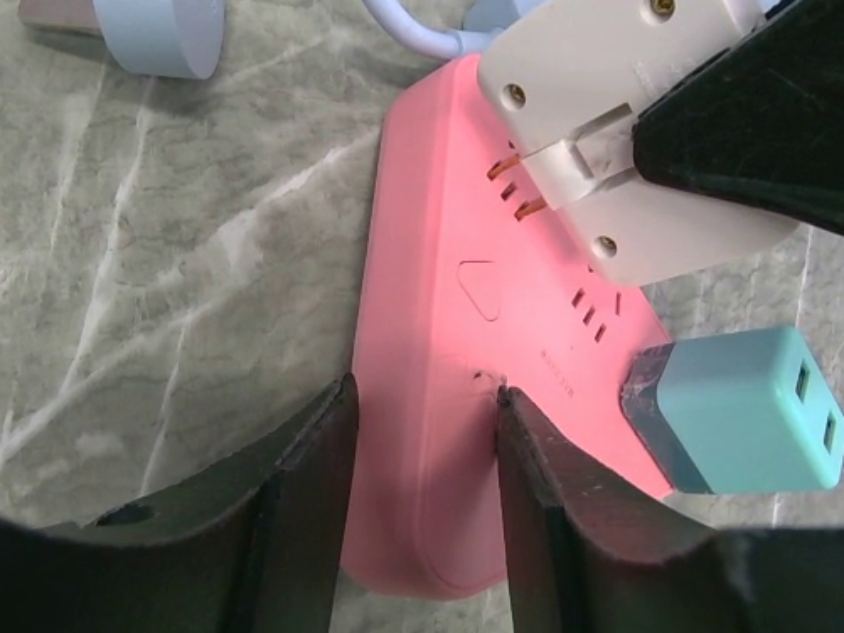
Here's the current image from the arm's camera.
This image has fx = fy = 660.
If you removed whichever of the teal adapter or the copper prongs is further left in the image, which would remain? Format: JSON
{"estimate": "the teal adapter"}
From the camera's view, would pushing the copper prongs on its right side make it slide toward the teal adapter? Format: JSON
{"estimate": "no"}
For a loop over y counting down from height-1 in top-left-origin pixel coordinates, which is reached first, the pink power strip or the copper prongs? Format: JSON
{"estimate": "the pink power strip"}
